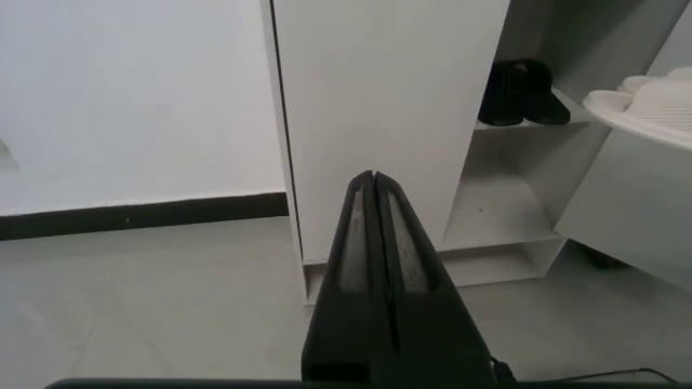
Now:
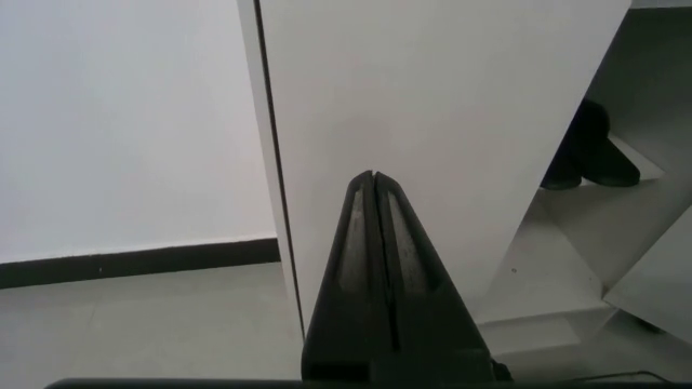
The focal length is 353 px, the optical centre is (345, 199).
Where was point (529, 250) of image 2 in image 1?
[494, 194]
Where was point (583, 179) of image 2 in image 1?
[524, 119]
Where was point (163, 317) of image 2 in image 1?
[185, 258]
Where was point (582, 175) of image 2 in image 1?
[523, 115]
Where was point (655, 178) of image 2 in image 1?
[584, 122]
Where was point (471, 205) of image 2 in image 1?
[428, 123]
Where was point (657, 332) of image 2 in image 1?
[605, 265]
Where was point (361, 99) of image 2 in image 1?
[345, 32]
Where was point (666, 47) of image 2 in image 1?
[588, 17]
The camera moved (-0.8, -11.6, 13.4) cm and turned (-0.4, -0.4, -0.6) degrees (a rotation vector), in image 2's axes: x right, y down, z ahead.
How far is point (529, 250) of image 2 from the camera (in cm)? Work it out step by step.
Match in image 1: (494, 194)
Lens distortion: small
Corrected for the turn = (494, 194) rotated by (0.4, 0.4, 0.6) degrees = (497, 193)
Parallax in y = 193 - 250 = -57 px
Pixels from centre = 193 - 199 = -6 px
Depth = (focal length * move down - pixels from centre * move ahead) / parallax = (353 * (-11.6) - (-6) * 13.4) / (-57) = (-4094.8 - (-80.4)) / (-57) = -4014.4 / (-57) = 70.4 cm
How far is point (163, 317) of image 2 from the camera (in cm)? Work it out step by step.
Match in image 1: (185, 258)
Lens distortion: small
Corrected for the turn = (185, 258) rotated by (0.4, 0.4, 0.6) degrees = (188, 254)
Parallax in y = 254 - 317 = -63 px
Pixels from centre = 254 - 199 = 55 px
Depth = (focal length * move down - pixels from centre * move ahead) / parallax = (353 * (-11.6) - 55 * 13.4) / (-63) = (-4094.8 - 737) / (-63) = -4831.8 / (-63) = 76.7 cm
